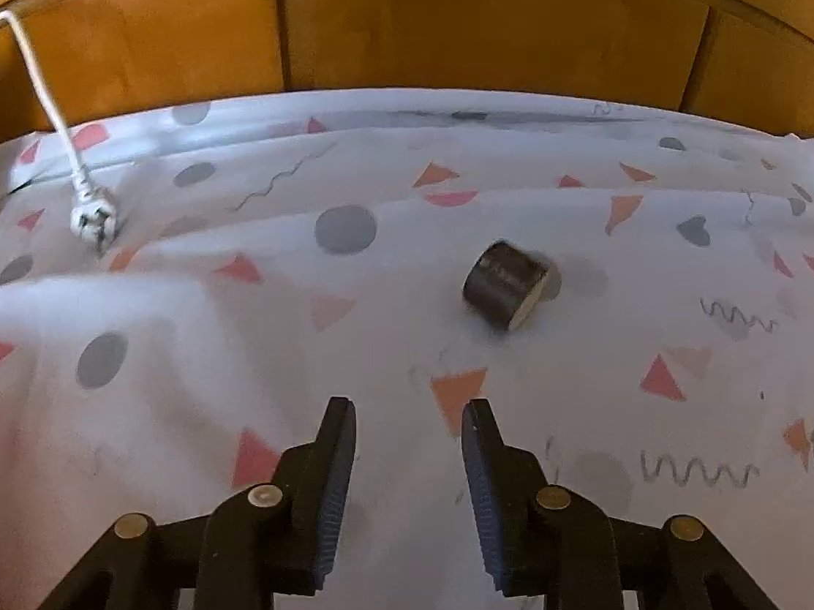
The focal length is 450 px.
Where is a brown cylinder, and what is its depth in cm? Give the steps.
Position in the image: (507, 284)
Opposite edges: (484, 318), (525, 252)
Apparent span = √((525 - 484)² + (318 - 252)²) = 78 px
Physical span ≈ 3.4 cm
Distance from the camera = focal length · physical span / apparent span = 450 · 3.4 / 78 = 19.6 cm
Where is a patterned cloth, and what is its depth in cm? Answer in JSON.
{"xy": [666, 441], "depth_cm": 16.4}
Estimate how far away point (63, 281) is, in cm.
18.1
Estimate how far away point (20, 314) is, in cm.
17.5
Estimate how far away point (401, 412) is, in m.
0.170
